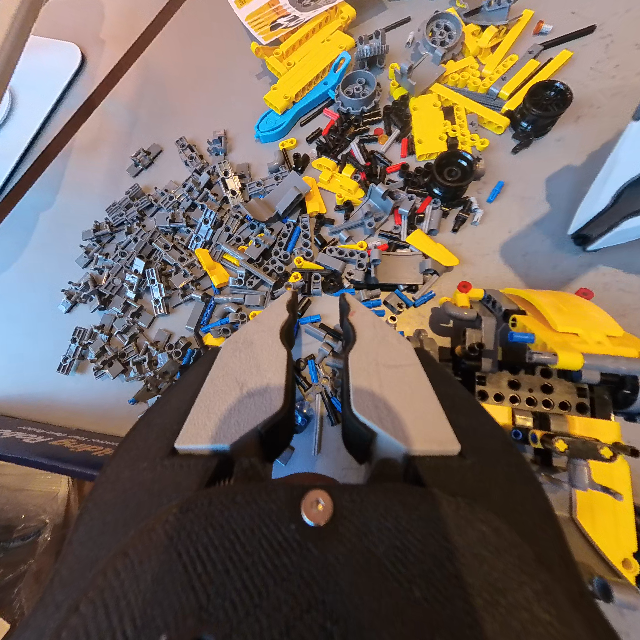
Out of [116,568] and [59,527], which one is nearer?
[116,568]

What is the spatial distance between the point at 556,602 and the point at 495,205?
228mm

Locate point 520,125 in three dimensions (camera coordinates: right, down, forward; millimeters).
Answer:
(153, -149, 205)

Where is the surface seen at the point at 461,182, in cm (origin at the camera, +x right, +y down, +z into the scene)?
(10.2, -9.9, 19.4)

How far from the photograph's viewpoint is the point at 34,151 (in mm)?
275

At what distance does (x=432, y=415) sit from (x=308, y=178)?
215mm

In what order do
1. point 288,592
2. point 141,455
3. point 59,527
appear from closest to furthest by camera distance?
point 288,592, point 141,455, point 59,527

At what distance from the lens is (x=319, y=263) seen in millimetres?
205

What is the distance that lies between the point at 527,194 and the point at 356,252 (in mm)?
134

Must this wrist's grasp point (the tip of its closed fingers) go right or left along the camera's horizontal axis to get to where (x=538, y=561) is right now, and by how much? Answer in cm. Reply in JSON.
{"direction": "right", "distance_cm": 3.8}

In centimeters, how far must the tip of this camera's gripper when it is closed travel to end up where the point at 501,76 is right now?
23.9

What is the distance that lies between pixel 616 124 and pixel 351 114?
200 millimetres

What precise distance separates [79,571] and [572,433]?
0.188m

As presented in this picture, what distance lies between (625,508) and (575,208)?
187 millimetres

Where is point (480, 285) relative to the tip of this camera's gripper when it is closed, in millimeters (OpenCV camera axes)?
(114, -9, 39)

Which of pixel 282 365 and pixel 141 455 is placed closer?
pixel 141 455

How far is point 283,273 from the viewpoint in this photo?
20.5cm

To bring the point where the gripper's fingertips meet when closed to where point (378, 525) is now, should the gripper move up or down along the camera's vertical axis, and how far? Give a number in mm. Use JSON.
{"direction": "down", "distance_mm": 51}

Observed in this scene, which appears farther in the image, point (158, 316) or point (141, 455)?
point (158, 316)

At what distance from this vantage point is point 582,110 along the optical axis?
208mm

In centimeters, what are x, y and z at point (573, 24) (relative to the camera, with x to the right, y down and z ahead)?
(21.2, -24.7, 22.5)

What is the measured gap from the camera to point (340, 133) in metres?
0.226

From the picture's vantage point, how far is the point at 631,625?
143mm

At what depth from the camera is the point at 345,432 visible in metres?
0.076

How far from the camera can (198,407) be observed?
7.3 cm

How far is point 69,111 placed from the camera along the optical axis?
281mm

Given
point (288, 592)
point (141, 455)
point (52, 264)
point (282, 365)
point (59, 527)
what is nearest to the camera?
point (288, 592)
